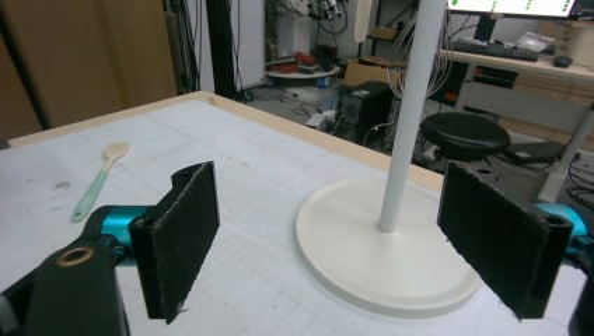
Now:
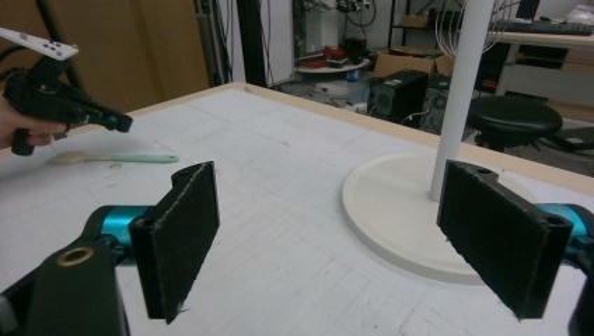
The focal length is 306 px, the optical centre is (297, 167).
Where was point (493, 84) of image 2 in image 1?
[454, 98]
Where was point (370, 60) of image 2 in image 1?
[341, 68]
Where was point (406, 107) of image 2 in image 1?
[373, 117]
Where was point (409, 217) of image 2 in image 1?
[358, 248]
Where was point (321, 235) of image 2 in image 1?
[272, 267]
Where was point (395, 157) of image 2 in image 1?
[350, 183]
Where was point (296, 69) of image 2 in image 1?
[267, 73]
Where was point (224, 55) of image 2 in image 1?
[192, 58]
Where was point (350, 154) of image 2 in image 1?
[308, 178]
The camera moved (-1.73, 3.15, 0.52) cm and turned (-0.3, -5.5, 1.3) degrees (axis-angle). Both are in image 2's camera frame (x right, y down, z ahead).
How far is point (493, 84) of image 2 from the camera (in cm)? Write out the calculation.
In image 1: (454, 98)
Lens distortion: small
With the camera's turn undone = (454, 98) rotated by (0.3, 5.5, -1.3) degrees = (492, 88)
Disparity in y = 88 - 84 = 4 px, too small to triangulate
Depth ≈ 245.7 cm
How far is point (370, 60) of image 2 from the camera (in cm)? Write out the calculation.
In image 1: (341, 68)
Lens distortion: small
With the camera's turn undone = (341, 68) rotated by (0.3, 5.5, -1.3) degrees = (369, 63)
Disparity in y = 63 - 60 = 3 px, too small to triangulate
Depth ≈ 308.6 cm
